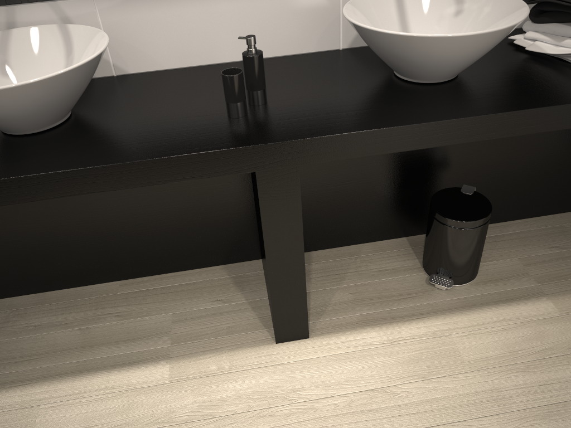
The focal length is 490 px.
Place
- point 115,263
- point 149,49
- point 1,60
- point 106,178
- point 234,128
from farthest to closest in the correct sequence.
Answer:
point 115,263 → point 149,49 → point 1,60 → point 234,128 → point 106,178

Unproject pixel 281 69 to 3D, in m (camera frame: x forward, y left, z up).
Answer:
(1.78, 0.01, 0.46)

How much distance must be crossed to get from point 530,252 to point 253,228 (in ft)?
3.94

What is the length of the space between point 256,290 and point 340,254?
41 centimetres

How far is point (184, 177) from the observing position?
136 centimetres

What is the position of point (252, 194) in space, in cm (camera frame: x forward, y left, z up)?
(201, 13, 1)

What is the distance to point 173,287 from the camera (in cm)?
211

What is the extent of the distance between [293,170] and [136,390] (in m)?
0.97

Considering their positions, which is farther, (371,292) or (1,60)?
(371,292)

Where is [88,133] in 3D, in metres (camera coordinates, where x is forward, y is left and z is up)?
(1.46, 0.58, 0.19)

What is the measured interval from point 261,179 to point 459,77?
0.76m

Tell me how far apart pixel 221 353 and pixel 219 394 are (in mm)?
171

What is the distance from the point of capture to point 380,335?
6.02 feet

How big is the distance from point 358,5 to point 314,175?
661 mm

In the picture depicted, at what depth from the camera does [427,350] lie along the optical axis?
5.80 feet

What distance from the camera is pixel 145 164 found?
4.33ft

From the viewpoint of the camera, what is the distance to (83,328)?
6.41ft

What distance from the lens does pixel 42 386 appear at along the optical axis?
175cm

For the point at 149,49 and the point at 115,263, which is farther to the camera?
the point at 115,263

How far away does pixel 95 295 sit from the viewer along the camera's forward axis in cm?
210

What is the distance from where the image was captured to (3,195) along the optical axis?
131 centimetres

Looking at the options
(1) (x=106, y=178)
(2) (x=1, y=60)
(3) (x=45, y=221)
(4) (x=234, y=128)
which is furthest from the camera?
(3) (x=45, y=221)

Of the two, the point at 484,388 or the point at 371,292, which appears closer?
the point at 484,388
